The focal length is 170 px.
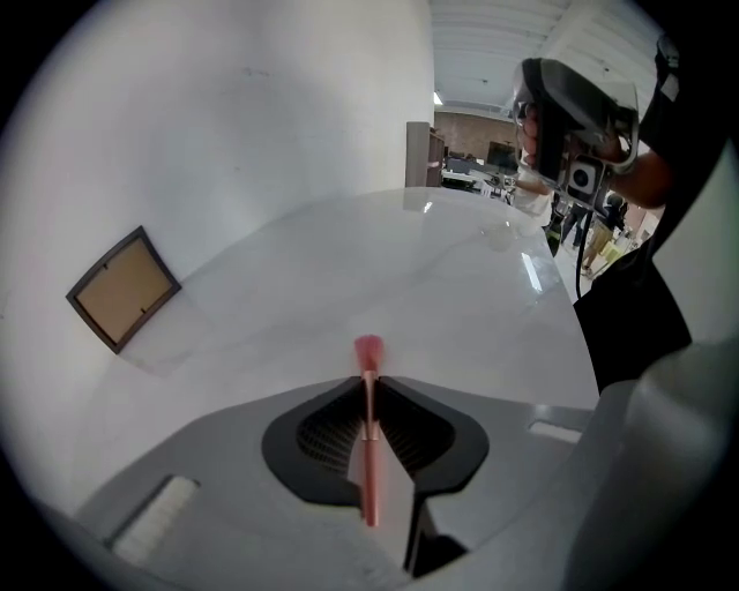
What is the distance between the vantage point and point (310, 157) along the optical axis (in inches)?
14.69

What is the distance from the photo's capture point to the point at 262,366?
14.1 centimetres

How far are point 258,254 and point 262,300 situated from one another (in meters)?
0.121

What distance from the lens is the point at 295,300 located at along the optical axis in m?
0.201

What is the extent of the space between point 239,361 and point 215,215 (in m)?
0.283

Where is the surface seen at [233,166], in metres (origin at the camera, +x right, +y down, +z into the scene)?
(-0.257, -0.240, 0.235)

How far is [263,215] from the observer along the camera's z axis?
332 mm

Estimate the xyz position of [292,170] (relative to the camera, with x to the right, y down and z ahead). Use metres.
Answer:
(-0.186, -0.296, 0.348)

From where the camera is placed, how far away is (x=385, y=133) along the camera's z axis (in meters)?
0.615

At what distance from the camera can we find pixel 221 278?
0.230m

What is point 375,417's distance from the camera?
3.79 inches

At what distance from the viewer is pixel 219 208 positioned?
0.246m

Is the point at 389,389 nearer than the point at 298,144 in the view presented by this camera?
Yes

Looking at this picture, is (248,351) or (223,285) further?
(223,285)

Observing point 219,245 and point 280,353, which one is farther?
point 219,245

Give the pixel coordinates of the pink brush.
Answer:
(367, 345)

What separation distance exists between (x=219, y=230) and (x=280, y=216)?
0.145m

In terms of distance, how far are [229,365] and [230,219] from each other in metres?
0.286
